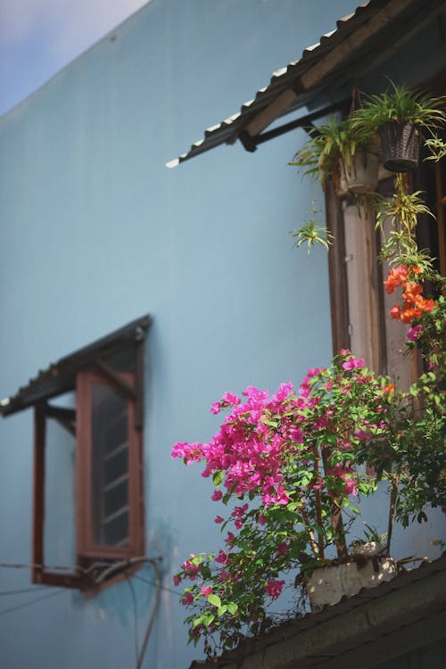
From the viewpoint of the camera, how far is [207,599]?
13.8 m

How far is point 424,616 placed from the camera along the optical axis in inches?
524

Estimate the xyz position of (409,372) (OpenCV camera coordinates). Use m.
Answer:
(1.07, 0.22, 15.11)

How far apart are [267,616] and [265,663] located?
1.22m

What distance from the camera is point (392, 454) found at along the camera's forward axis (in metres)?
13.2

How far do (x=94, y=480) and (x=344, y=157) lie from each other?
5406 millimetres

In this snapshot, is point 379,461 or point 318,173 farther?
point 318,173

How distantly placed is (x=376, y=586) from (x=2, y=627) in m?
9.73

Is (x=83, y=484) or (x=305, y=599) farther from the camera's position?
(x=83, y=484)

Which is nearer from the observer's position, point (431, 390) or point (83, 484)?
point (431, 390)

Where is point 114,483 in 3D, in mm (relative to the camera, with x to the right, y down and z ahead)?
(-834, 1150, 20238)

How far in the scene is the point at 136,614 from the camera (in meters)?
19.2

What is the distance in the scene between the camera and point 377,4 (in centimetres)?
1471

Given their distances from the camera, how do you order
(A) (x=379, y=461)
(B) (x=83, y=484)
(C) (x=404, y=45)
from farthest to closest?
(B) (x=83, y=484), (C) (x=404, y=45), (A) (x=379, y=461)

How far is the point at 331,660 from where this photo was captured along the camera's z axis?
1424cm

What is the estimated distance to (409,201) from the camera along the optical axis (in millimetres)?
14905

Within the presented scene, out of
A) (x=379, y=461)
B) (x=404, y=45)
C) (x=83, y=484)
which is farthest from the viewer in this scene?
(x=83, y=484)

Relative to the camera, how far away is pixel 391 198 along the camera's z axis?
15.6 meters

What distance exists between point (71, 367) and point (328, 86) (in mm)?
4299

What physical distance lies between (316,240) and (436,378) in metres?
2.18

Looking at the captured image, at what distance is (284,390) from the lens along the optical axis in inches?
547

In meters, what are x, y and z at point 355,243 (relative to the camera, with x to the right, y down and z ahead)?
(0.81, -0.55, 16.05)

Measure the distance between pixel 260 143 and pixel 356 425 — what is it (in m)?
3.41
